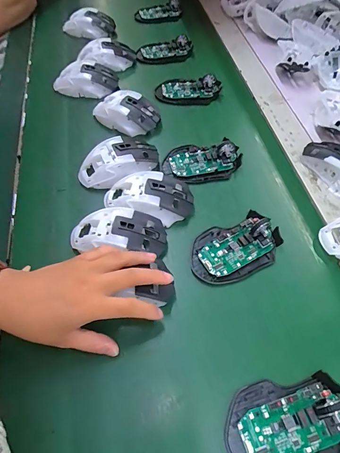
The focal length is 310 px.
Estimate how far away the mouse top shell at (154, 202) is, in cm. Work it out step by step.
Endpoints: (112, 186), (193, 214)
Actual size ≈ 11.0 cm
Size in the image = √((193 - 112)² + (214 - 186)²) = 86 px
Depth = focal length × actual size / size in the image = 310 × 11.0 / 86 = 39.7 cm
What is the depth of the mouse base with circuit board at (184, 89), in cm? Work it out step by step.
Endpoints: (155, 97), (222, 87)
Actual size ≈ 11.5 cm
Size in the image = √((222 - 155)² + (97 - 87)²) = 68 px
Depth = focal length × actual size / size in the image = 310 × 11.5 / 68 = 52.4 cm
